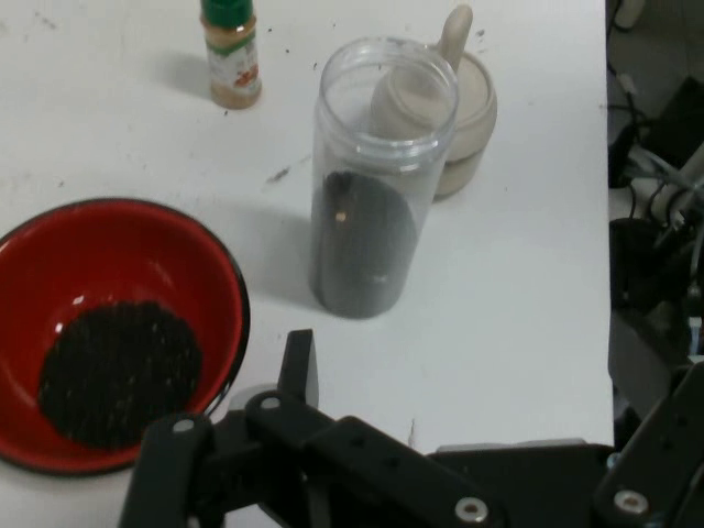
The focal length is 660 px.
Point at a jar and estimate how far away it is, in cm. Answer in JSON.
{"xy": [377, 182], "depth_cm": 29.8}
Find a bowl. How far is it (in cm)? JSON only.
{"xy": [116, 330], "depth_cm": 40.3}
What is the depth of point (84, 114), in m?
0.490
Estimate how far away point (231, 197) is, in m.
0.467
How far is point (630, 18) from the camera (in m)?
1.334
